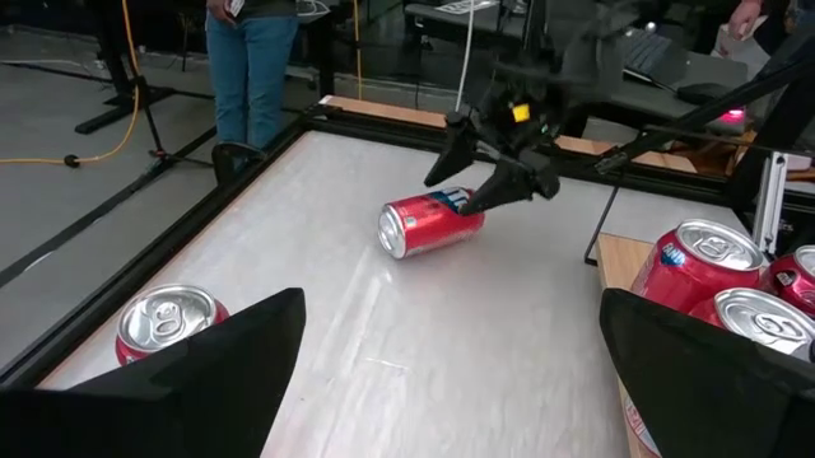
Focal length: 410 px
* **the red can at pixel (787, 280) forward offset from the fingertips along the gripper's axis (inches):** 6
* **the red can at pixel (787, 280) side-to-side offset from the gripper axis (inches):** right by 9
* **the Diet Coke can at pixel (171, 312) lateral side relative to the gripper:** left
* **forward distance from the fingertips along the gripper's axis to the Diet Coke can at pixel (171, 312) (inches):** 5
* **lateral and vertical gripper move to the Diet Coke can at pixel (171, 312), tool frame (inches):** left by 6; down by 3
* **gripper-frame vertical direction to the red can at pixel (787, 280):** down
